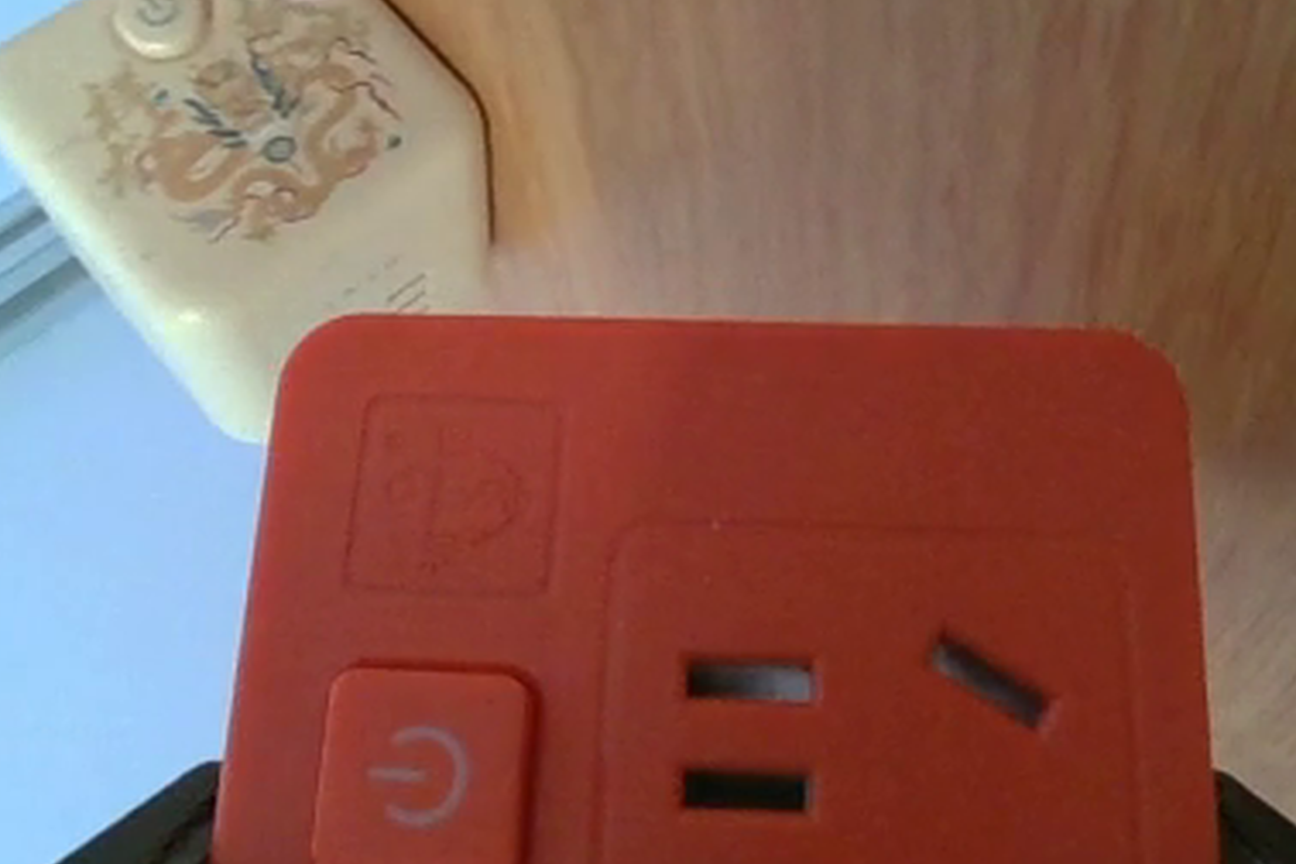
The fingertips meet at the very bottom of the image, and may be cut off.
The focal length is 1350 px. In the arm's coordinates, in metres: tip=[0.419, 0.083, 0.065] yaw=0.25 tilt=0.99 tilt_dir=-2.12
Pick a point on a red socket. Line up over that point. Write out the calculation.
Red socket: pixel (714, 680)
Spot straight below the gripper: (1198, 383)
Error right in the image ≈ -0.004 m
Error up in the image ≈ 0.021 m, after correcting for the viewing angle (in raw pixels, the point is below the landing spot)
Image right, in the arm's axes = (cos(yaw), sin(yaw)) = (cos(0.25), sin(0.25)) = (0.969, 0.247)
Image up, in the arm's axes = (-sin(yaw), cos(yaw)) = (-0.247, 0.969)
Move = error right × image right + error up × image up = -0.004 × (0.969, 0.247) + 0.021 × (-0.247, 0.969) = (-0.009, 0.019) m
Goal = tip + move = (0.419, 0.083) + (-0.009, 0.019) = (0.410, 0.102) m
Length of the move = √((-0.009)² + 0.019²) = 0.021 m
Lined up to begin with (within 0.02 m)? 0.021 ≥ 0.02, so no
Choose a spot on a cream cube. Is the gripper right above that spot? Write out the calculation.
Cream cube: pixel (231, 183)
Spot straight below the gripper: (1198, 383)
Error right in the image ≈ -0.116 m
Error up in the image ≈ -0.053 m, after correcting for the viewing angle (in raw pixels, the point is above the landing spot)
Image right, in the arm's axes = (cos(yaw), sin(yaw)) = (cos(0.25), sin(0.25)) = (0.969, 0.247)
Image up, in the arm's axes = (-sin(yaw), cos(yaw)) = (-0.247, 0.969)
Move = error right × image right + error up × image up = -0.116 × (0.969, 0.247) + (-0.053) × (-0.247, 0.969) = (-0.099, -0.080) m
Goal = tip + move = (0.419, 0.083) + (-0.099, -0.080) = (0.320, 0.003) m
Length of the move = √((-0.099)² + (-0.080)²) = 0.127 m
Lined up (within 0.02 m)? 0.127 ≥ 0.02, so no
